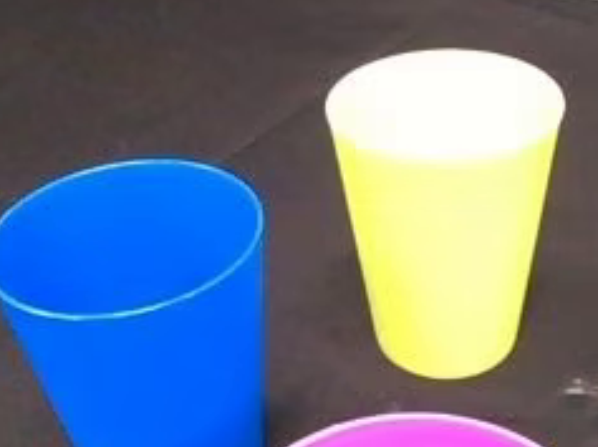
Could a parallel gripper set to 2 centimeters close around the yellow-green plastic cup @ (x=442, y=132)? Reply YES or NO. NO.
The yellow-green plastic cup @ (x=442, y=132) length (centimeters)? Digits only. 9.3
